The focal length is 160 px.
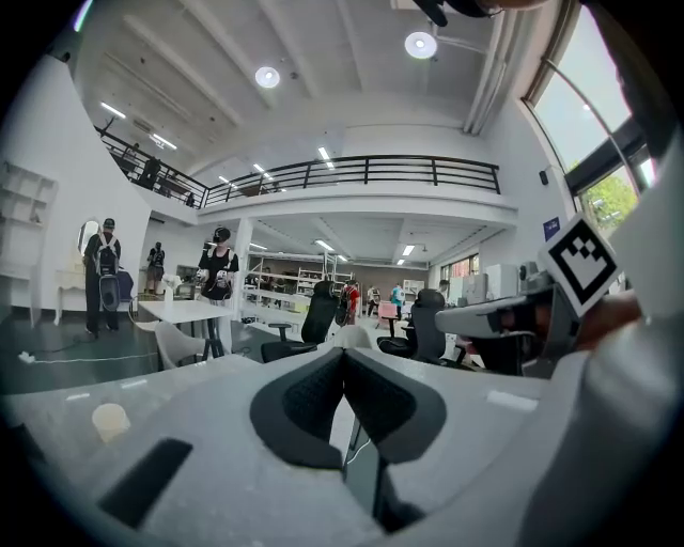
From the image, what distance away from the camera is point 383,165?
291.9cm

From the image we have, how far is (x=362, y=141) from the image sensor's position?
314.9 centimetres

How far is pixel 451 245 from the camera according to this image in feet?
14.700

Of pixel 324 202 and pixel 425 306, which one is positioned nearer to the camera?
pixel 425 306

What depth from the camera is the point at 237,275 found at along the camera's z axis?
313.7 centimetres

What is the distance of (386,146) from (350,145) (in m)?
0.849

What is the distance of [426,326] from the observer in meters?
1.468

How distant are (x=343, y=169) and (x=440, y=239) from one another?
3.249 m

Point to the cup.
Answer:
(110, 420)

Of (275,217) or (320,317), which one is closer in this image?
(320,317)

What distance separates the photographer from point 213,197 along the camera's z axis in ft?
13.726

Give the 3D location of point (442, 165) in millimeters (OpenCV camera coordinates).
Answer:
(1969, -2082, 2578)

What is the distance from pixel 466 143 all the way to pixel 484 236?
7.012ft

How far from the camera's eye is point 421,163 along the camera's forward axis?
8.899 ft

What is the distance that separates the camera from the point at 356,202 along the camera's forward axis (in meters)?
2.689

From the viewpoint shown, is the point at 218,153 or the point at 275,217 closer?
the point at 275,217

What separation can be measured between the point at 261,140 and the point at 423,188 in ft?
15.686

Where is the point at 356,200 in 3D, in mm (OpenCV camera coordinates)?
(217, -1215, 2691)

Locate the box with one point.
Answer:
(144, 481)
